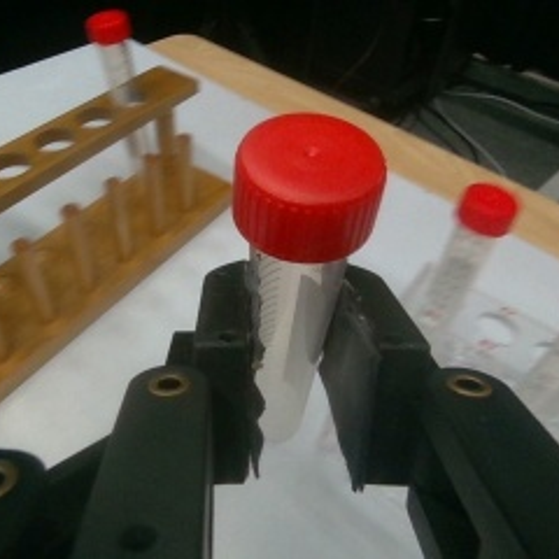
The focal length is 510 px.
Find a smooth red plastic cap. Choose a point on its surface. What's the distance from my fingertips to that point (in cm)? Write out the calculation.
Where the fingertips would meet: at (279, 308), depth ~ 11.2 cm
Smooth red plastic cap: at (487, 203), depth ~ 18.3 cm
Forward = object depth - fingertip depth = 18.3 - 11.2 = 7.1 cm
Right of the fingertips ~ 8.1 cm
Down from the fingertips ~ -3.4 cm
Distance = sqrt(forward**2 + right**2 + down**2) = sqrt(7.1**2 + 8.1**2 + (-3.4)**2) = 11.3 cm
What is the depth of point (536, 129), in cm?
168.0
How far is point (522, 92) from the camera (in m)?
1.83
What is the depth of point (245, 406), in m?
0.07
